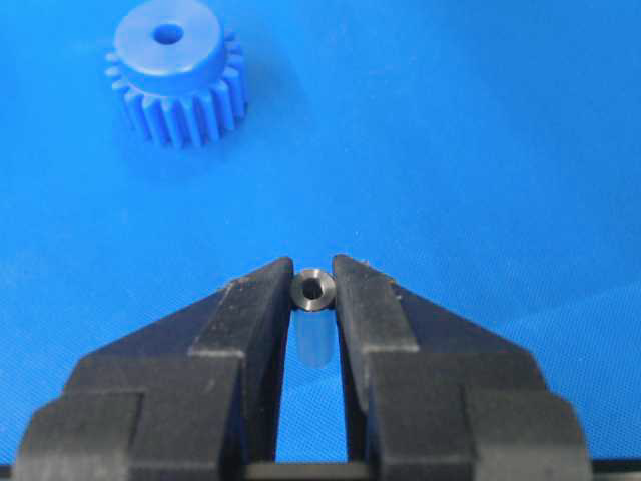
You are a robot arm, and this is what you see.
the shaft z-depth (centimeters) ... 15.6
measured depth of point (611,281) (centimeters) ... 27.4
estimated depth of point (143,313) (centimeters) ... 27.0
